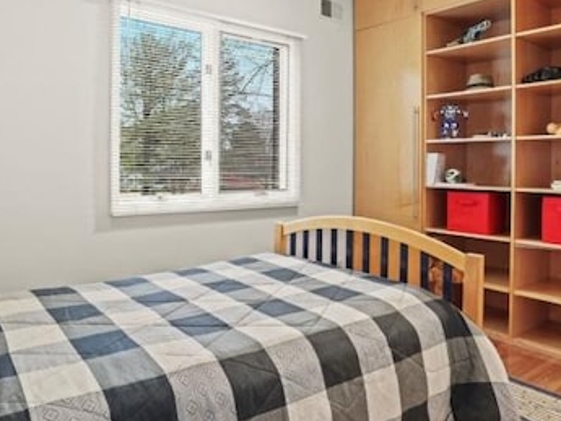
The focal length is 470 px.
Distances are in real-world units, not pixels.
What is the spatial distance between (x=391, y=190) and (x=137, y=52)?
2.14 m

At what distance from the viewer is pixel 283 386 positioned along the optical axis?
50.5 inches

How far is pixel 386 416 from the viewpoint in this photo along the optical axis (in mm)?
1518

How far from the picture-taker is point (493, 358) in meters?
1.81

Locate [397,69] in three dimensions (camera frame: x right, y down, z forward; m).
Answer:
(0.84, -1.06, 3.58)

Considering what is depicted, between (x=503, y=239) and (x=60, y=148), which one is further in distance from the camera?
(x=503, y=239)

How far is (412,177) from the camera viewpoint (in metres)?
3.58

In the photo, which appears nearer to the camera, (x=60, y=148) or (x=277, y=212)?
(x=60, y=148)

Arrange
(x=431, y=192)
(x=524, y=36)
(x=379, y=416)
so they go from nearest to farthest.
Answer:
(x=379, y=416) → (x=524, y=36) → (x=431, y=192)

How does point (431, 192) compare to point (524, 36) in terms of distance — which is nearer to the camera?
point (524, 36)

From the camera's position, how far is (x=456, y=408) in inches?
69.2

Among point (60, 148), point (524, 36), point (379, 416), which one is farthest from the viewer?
point (524, 36)

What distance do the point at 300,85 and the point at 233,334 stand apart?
7.89 ft

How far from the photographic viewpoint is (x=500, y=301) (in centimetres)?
374

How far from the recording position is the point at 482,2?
10.5ft

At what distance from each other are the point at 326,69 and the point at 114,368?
2997 mm

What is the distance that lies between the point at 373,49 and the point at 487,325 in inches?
83.9

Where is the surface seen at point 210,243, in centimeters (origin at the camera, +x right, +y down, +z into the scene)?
(-46, 20, 296)

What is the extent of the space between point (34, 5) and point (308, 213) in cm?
229

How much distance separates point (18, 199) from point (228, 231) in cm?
134

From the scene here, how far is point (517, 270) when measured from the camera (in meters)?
3.19

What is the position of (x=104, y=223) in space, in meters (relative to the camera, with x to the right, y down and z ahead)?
(-0.98, 0.07, 2.46)

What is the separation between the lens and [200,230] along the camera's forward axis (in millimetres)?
2908
